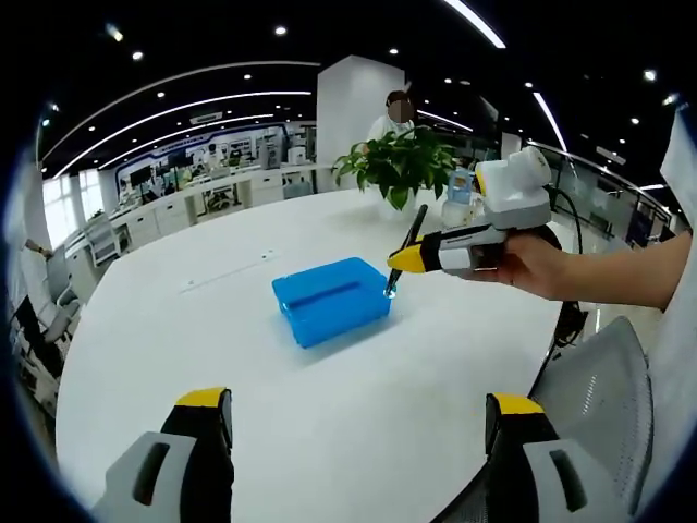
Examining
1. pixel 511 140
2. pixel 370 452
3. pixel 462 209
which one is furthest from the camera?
pixel 511 140

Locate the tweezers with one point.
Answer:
(417, 222)

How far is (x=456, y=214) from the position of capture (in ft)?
2.271

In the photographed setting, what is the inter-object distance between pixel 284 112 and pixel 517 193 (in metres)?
5.828

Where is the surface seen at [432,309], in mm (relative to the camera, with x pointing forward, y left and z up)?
(383, -124, -50)

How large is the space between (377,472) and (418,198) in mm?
1126

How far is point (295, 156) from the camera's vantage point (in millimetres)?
2836

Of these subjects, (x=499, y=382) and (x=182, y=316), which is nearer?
(x=499, y=382)

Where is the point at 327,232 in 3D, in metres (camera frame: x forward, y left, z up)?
(0.663, 0.100, 0.144)

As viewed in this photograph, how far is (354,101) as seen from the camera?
7.559 ft

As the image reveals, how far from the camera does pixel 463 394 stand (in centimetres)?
24.4

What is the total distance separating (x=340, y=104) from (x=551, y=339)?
332.1cm

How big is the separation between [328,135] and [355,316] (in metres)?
3.273

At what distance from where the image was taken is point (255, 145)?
4343 mm

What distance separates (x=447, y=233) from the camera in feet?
0.794

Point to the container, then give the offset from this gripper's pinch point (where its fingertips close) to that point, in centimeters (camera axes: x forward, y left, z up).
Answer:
(329, 300), offset (28.2, 5.9, 2.6)

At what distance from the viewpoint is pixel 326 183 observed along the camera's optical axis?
3225mm

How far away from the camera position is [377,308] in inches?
13.79

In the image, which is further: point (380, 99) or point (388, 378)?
point (380, 99)
